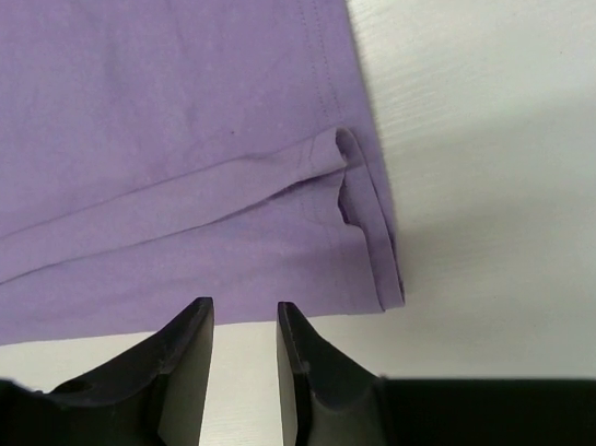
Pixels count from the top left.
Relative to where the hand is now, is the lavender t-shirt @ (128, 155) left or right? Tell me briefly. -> Easy: left.
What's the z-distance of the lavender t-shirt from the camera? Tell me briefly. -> About 25.2 cm from the camera.
